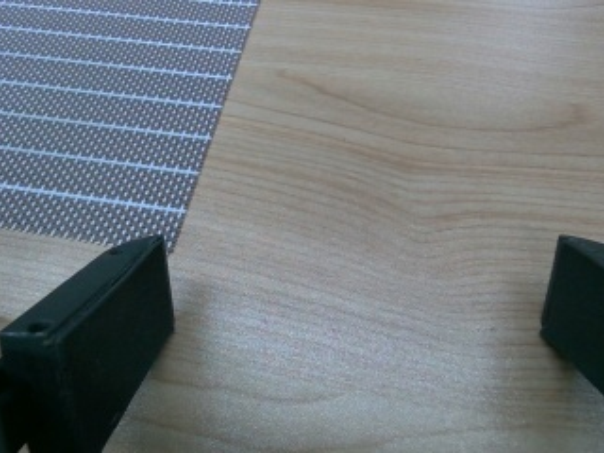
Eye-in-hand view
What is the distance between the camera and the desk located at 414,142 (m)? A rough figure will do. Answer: 0.12 m.
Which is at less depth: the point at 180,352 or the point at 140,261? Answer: The point at 140,261.
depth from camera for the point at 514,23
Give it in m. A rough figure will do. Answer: 0.14 m.
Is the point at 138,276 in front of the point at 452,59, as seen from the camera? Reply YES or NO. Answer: YES.
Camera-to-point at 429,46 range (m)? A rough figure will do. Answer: 0.14 m.
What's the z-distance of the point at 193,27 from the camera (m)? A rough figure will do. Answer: 0.15 m.
